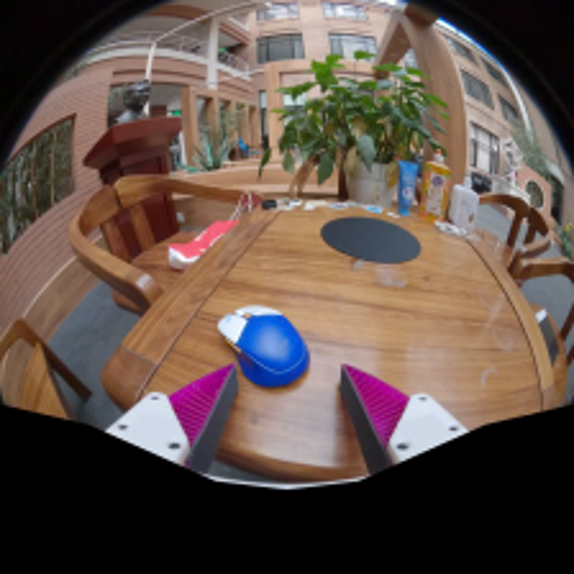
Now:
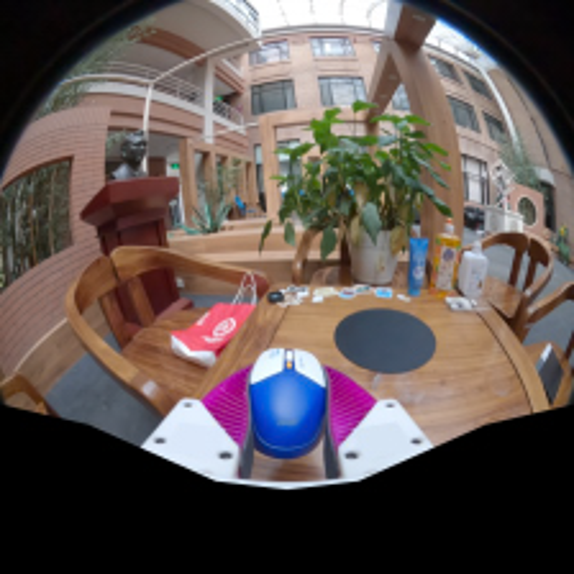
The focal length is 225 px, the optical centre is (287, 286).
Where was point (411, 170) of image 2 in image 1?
[409, 113]
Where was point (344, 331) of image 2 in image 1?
[331, 229]
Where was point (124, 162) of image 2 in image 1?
[127, 109]
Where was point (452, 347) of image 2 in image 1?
[437, 255]
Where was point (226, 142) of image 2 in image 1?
[230, 88]
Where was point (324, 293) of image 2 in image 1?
[316, 204]
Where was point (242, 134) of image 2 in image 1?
[246, 80]
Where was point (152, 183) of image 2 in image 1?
[155, 123]
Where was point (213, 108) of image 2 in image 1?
[218, 58]
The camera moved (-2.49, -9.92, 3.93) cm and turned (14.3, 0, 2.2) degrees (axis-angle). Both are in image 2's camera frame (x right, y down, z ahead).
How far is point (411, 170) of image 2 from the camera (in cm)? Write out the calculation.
Same point in image 1: (409, 113)
Lens distortion: too large to triangulate
Depth ~ 83.3 cm
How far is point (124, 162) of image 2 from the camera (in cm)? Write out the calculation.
Same point in image 1: (127, 109)
Lens distortion: too large to triangulate
Depth ~ 101.5 cm
